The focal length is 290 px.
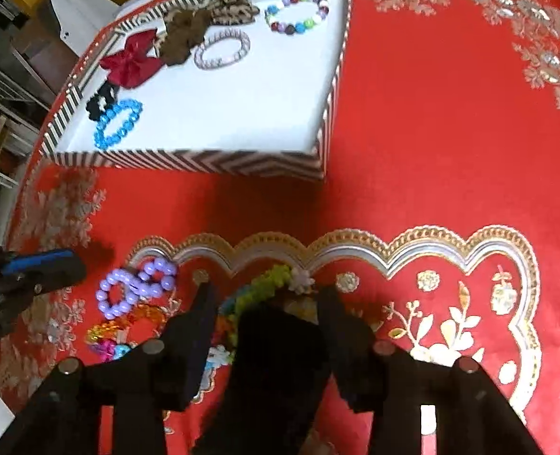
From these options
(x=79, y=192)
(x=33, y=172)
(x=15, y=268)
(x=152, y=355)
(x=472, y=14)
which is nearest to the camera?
(x=152, y=355)

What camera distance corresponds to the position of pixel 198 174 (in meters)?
0.203

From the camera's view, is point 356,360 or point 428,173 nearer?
point 356,360

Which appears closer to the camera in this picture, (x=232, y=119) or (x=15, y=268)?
(x=15, y=268)

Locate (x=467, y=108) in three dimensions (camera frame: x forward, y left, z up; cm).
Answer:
(15.6, -12.9, 7.9)

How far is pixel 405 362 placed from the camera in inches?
2.87

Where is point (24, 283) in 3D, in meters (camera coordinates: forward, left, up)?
(0.115, 0.143, -0.034)

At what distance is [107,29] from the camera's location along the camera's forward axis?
411mm

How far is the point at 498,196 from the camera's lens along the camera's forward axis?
0.447 ft

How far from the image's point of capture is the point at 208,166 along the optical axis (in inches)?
7.18

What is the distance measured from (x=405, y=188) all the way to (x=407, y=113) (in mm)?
55

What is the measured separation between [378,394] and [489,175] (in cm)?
14.5

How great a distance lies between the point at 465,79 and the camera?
0.162 m

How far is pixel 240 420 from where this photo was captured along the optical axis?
4.68 inches

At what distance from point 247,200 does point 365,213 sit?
0.242 ft

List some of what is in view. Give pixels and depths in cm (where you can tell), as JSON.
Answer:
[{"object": "green bracelet", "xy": [263, 289]}, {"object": "black pouch", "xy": [267, 386], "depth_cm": 12.2}]

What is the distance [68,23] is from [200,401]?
3.565 ft

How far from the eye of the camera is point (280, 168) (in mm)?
161
